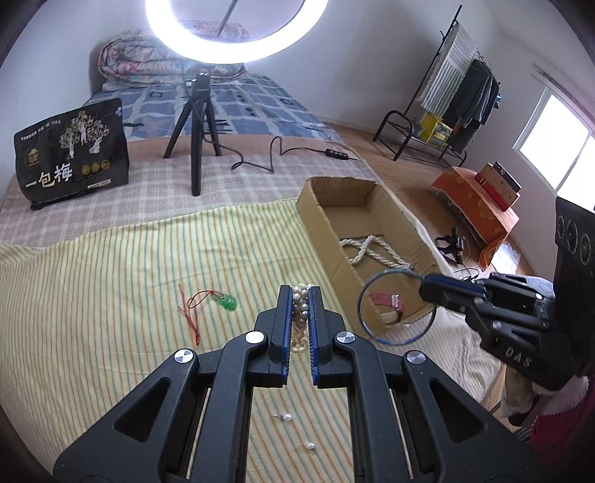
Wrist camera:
striped cloth (x, y) ... (112, 290)
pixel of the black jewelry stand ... no black jewelry stand in view
the open cardboard box distance from lens (millimetres) ... 320
